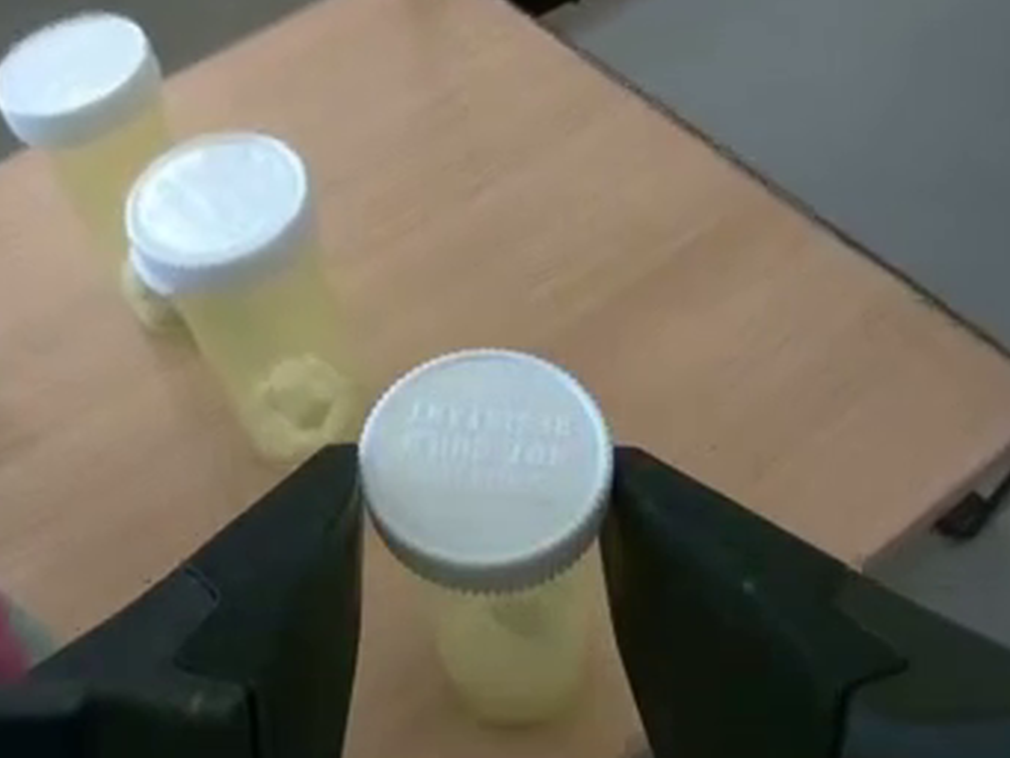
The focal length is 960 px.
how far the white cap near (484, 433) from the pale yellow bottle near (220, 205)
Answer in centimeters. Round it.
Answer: Just about 6 centimeters.
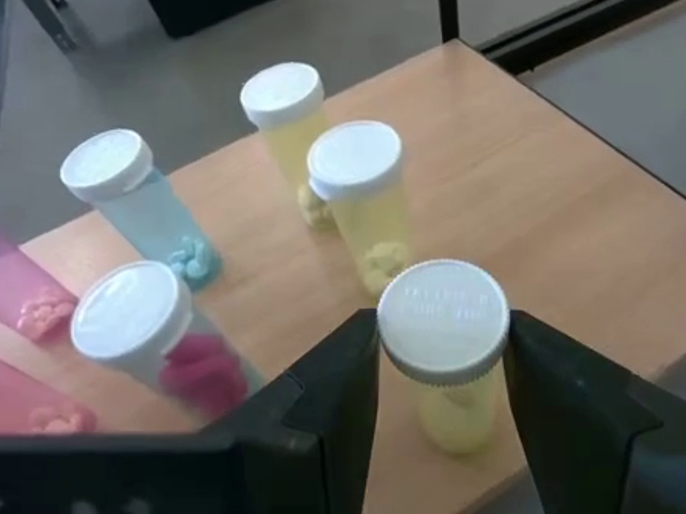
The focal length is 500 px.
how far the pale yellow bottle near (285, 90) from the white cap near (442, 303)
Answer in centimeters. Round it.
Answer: Just about 10 centimeters.
